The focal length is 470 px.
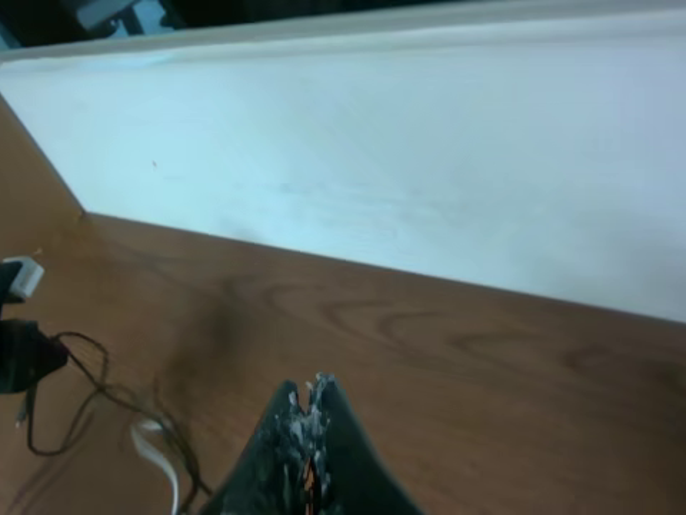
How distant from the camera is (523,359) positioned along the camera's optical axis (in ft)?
2.019

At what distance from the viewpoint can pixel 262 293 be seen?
775 mm

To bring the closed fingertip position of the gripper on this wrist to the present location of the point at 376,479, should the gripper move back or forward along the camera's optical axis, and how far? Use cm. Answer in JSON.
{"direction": "back", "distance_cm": 3.3}

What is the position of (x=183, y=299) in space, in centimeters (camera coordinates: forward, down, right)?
(79.9, 7.5, -28.3)

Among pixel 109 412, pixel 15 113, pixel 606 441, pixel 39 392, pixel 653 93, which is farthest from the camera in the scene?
pixel 15 113

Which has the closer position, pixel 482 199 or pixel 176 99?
pixel 482 199

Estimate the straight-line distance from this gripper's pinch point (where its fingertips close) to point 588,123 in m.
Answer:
0.497

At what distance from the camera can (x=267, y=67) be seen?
58.1 centimetres

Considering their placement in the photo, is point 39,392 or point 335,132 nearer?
point 335,132

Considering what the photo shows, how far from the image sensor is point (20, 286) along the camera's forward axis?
1.361ft

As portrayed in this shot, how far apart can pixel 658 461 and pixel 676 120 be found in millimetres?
341

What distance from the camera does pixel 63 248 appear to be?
980mm

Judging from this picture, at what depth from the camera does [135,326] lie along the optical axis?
77.2cm

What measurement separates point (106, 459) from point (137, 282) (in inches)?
13.56

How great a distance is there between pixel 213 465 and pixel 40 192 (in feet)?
2.504

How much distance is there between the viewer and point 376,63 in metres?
0.524

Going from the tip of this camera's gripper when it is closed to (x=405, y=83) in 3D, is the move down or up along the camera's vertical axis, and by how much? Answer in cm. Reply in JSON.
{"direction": "up", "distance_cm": 22.9}

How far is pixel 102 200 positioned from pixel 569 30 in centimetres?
93.7

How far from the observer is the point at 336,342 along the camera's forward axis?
0.682 meters

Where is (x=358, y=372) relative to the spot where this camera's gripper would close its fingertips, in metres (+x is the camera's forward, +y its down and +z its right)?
(0.547, 0.123, 0.029)

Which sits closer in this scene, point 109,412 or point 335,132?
point 335,132

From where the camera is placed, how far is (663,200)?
516mm

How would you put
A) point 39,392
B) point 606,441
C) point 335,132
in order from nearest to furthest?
point 606,441, point 335,132, point 39,392

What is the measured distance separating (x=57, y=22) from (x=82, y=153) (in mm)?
243

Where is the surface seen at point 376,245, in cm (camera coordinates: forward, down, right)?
(73.9, -1.9, 5.0)

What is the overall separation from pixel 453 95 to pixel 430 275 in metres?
0.302

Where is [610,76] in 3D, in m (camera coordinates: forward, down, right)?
(0.451, -0.167, 0.245)
